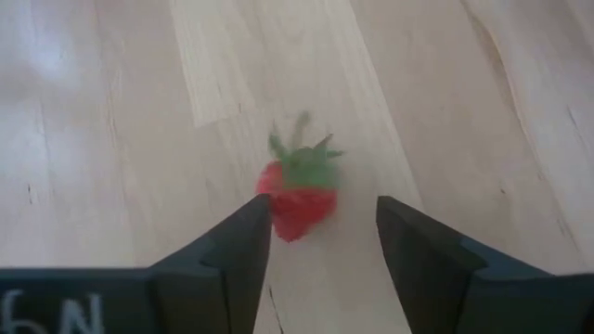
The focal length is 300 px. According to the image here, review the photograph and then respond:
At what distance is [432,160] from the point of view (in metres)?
0.140

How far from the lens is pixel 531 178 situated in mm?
130

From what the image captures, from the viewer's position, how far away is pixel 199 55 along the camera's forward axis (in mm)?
169

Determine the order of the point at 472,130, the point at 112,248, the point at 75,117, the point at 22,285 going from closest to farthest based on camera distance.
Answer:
the point at 22,285 → the point at 472,130 → the point at 112,248 → the point at 75,117

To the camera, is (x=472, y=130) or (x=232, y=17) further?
(x=232, y=17)

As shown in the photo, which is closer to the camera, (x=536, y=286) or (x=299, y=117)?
(x=536, y=286)

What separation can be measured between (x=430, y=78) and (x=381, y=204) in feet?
0.261

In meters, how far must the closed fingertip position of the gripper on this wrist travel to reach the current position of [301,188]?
0.025

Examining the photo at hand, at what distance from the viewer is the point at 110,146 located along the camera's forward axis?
0.172m

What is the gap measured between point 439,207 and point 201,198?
0.114 meters

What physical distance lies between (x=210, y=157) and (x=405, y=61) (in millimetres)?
109

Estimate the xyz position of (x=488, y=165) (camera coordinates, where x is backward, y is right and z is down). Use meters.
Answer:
(-0.135, 0.087, 0.000)

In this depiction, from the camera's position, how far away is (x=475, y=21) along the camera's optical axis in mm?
148

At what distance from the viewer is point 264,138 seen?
152mm

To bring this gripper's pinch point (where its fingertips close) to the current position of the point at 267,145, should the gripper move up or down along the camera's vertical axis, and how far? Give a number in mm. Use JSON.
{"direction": "up", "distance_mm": 28}

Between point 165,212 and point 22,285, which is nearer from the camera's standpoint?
point 22,285

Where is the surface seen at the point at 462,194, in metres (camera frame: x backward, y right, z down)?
(-0.134, 0.075, 0.013)

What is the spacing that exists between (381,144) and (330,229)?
4.7cm

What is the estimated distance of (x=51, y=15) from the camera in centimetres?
20.2

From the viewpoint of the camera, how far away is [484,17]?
14.8 cm

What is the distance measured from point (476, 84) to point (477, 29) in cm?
2.9

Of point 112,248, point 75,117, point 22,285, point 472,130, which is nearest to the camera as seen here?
point 22,285

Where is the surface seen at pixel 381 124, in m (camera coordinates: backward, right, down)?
(-0.146, 0.041, -0.019)

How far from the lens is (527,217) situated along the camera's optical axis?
127mm

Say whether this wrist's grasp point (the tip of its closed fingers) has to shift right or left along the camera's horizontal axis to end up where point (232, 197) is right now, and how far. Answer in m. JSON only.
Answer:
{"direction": "left", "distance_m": 0.042}

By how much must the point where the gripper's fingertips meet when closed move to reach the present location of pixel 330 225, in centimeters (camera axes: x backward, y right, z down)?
(-3.2, 0.6, 1.0)

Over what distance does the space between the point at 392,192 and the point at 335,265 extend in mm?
42
